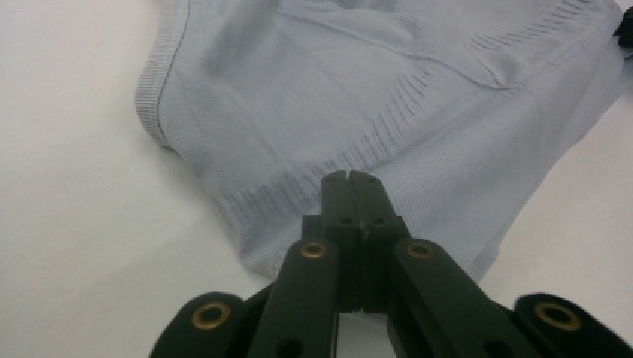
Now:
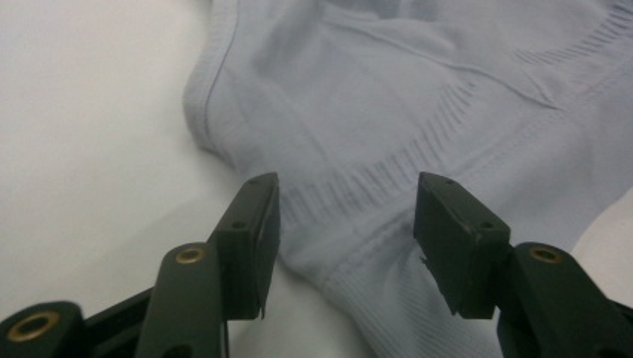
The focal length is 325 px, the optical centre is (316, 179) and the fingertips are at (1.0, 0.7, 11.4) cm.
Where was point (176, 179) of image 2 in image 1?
[137, 180]
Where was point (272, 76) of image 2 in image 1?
[224, 77]
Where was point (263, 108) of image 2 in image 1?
[214, 111]
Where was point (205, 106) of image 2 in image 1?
[156, 110]
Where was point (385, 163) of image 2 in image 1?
[336, 160]
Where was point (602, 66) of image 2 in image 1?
[561, 41]
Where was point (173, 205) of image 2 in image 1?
[135, 205]
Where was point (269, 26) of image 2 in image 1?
[219, 23]
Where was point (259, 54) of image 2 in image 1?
[209, 54]
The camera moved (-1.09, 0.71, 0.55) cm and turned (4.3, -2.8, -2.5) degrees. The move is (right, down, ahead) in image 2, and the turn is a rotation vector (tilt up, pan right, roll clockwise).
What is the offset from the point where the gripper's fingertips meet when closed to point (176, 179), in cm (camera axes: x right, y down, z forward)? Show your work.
In image 1: (137, 180)
Lens distortion: small
Corrected for the turn = (137, 180) rotated by (-4.3, 2.8, 2.5) degrees = (156, 197)
Disparity in x = 156 − 176 = -20 px
Pixels from centre = 156 − 316 = -160 px
Depth = (focal length × move right − pixels from centre × move ahead) ÷ disparity = (325 × (-1.09) − (-160) × 0.55) ÷ (-20) = (-354.25 − (-88)) ÷ (-20) = -266.25 ÷ (-20) = 13.3 cm
Right of the camera = (x − centre x) × depth ÷ focal length = (176 − 316) × 13.3 ÷ 325 = -5.7 cm
Down from the camera = (y − centre y) × depth ÷ focal length = (179 − 179) × 13.3 ÷ 325 = 0.0 cm
Offset = (right, down, depth) − fingertips = (-5.7, 0.0, 13.3) − (1.0, 0.7, 11.4) = (-6.7, -0.7, 1.9) cm
Between the fingers? no
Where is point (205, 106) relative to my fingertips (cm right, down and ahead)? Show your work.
In image 1: (156, 110)
Lens distortion: small
Corrected for the turn = (156, 110) rotated by (-4.3, 2.8, 2.5) degrees = (180, 130)
Disparity in x = 180 − 205 = -25 px
Pixels from centre = 180 − 316 = -136 px
Depth = (focal length × move right − pixels from centre × move ahead) ÷ disparity = (325 × (-1.09) − (-136) × 0.55) ÷ (-25) = (-354.25 − (-74.8)) ÷ (-25) = -279.45 ÷ (-25) = 11.2 cm
Right of the camera = (x − centre x) × depth ÷ focal length = (205 − 316) × 11.2 ÷ 325 = -3.8 cm
Down from the camera = (y − centre y) × depth ÷ focal length = (106 − 179) × 11.2 ÷ 325 = -2.5 cm
Offset = (right, down, depth) − fingertips = (-3.8, -2.5, 11.2) − (1.0, 0.7, 11.4) = (-4.8, -3.2, -0.2) cm
Between the fingers? no
